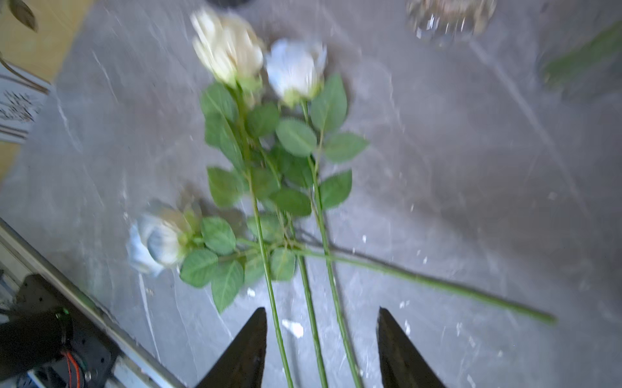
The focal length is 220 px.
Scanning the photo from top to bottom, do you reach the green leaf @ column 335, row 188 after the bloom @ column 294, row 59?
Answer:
Yes.
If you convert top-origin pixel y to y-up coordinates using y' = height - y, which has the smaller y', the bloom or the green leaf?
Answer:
The green leaf.
